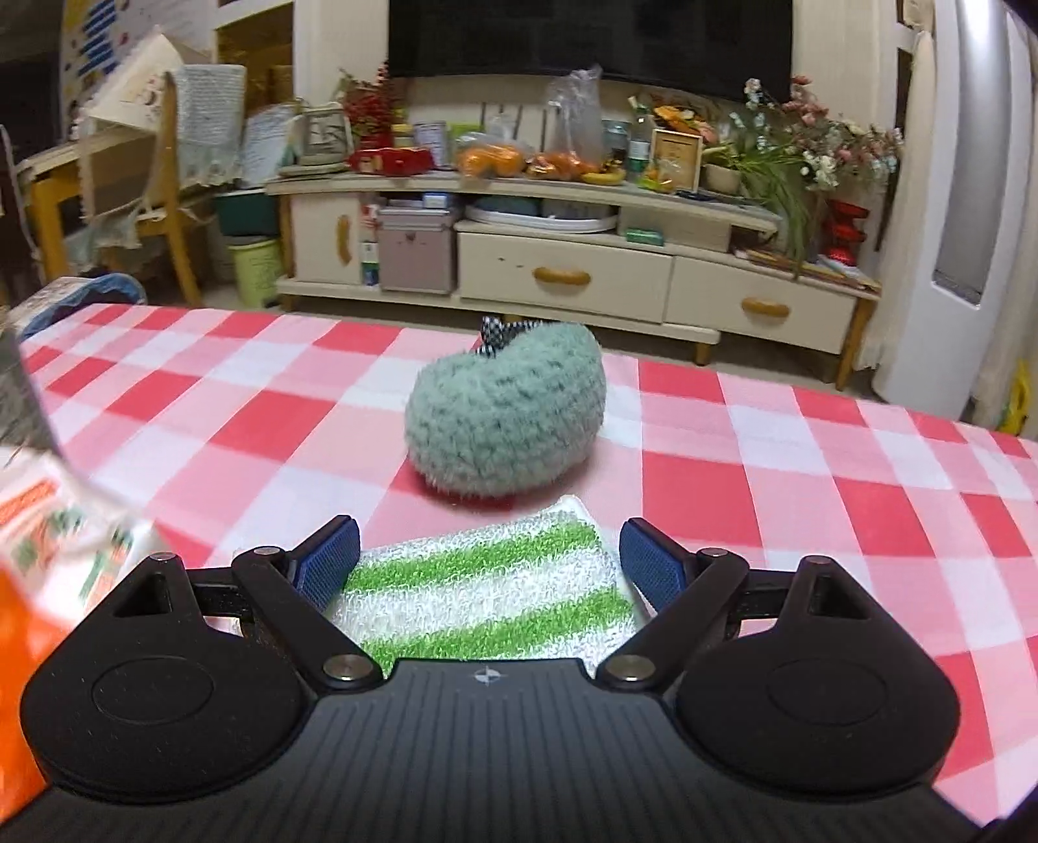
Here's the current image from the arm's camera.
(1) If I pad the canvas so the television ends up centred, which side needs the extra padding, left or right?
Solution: right
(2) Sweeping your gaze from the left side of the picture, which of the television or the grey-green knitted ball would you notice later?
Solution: the television
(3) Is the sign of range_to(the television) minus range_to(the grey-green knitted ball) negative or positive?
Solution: positive
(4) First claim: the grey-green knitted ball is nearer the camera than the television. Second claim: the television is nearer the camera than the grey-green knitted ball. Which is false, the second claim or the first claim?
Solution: the second claim
